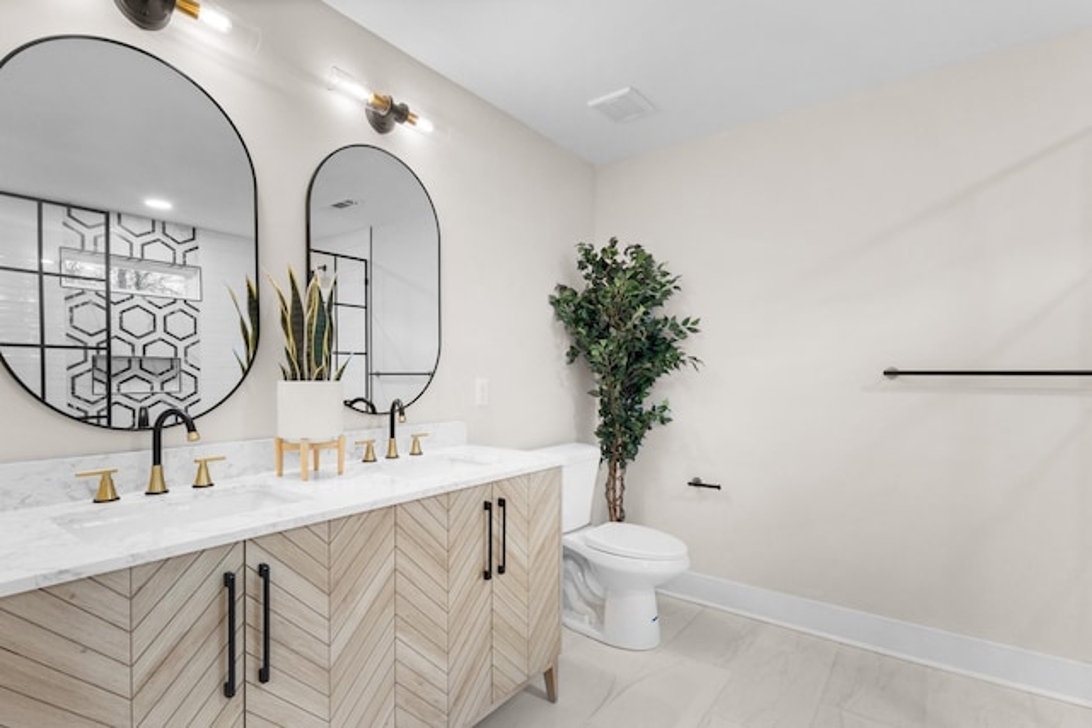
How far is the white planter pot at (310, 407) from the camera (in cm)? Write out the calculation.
Edge pixels: (276, 410), (343, 410)
True span ~ 19.0 cm
Span in the image = 343 - 276 = 67 px
Focal length ~ 550 px
Distance = focal length * true span / span in the image = 550 * 19.0 / 67 = 156.0 cm
